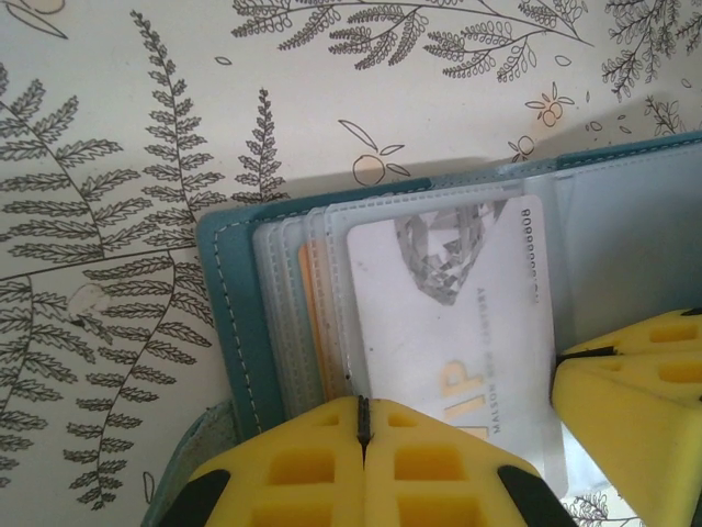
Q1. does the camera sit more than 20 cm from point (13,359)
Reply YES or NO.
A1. NO.

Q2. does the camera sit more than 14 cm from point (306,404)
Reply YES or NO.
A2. NO.

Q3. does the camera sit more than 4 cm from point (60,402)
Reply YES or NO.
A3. YES.

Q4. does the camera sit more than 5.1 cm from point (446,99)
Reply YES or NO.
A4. YES.

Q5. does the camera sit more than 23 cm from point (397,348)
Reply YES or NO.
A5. NO.

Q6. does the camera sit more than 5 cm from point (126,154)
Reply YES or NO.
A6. YES.

